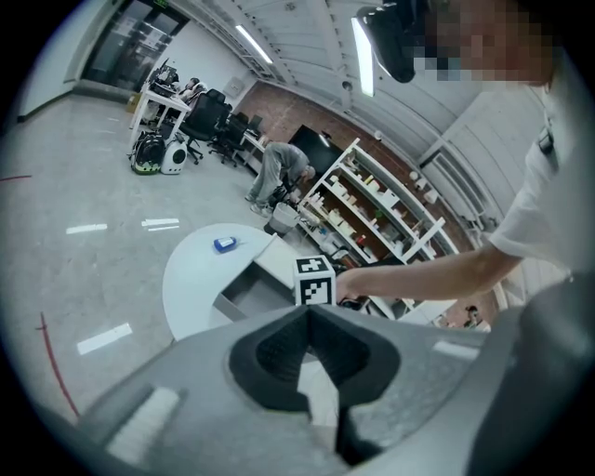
Not the pixel distance, the real one: how far is the white table at (x=201, y=271) from point (x=345, y=129)? 3.58 m.
In terms of depth, which comes first from the camera: point (x=418, y=210) or the white table at (x=201, y=271)? The white table at (x=201, y=271).
how far away is point (x=284, y=166) from the camera in this shot 1.97 m.
Need depth of point (x=420, y=213) from the camera. 2.03 m.
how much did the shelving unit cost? i can't tell what the shelving unit cost from a photo.
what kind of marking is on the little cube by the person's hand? black and white square marker patterns
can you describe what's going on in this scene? it's a fisheye view of an indoor workspace, with a gripper at the bottom and a round white table in front of it. someone in a white top is reaching in from the right, and another person is bending over near some shelves full of items. further back there are desks, office chairs and a couple of bags on a shiny grey floor.
